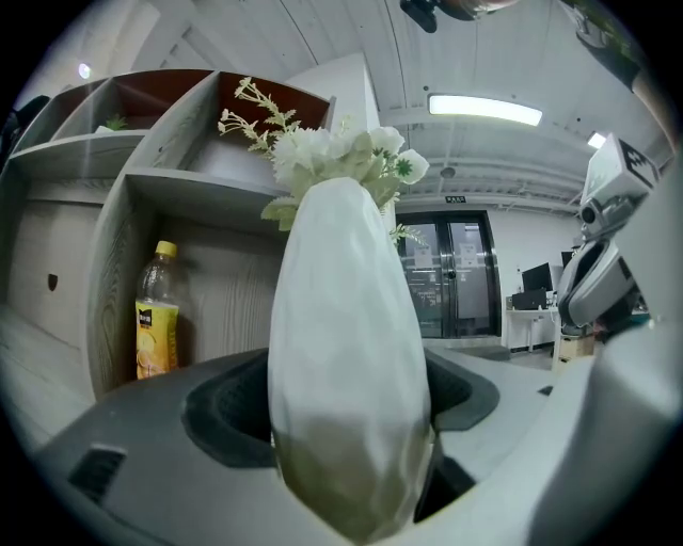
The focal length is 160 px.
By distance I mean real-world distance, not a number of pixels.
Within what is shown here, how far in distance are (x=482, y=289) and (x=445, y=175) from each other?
2068 mm

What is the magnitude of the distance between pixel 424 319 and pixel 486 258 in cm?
164.2

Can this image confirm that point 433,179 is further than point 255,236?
Yes

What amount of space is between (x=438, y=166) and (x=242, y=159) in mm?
2486

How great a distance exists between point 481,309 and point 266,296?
10.973 feet

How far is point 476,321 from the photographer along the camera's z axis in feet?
7.560

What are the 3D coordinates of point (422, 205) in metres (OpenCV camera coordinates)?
(1.465, -1.264, 2.747)

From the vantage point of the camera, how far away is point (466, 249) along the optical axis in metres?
2.567

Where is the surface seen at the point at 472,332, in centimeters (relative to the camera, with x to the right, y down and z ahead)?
(223.9, 106.1, 229.3)

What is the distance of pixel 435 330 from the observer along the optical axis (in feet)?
8.254

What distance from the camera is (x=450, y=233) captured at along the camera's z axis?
2.703m

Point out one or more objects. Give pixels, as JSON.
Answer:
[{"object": "white vase", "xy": [344, 320]}]

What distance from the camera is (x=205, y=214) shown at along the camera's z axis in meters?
0.191

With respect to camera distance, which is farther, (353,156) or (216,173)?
(216,173)

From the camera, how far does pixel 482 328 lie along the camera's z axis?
223.6 cm

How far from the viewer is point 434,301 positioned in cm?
261.5

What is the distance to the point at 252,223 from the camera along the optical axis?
22.8cm
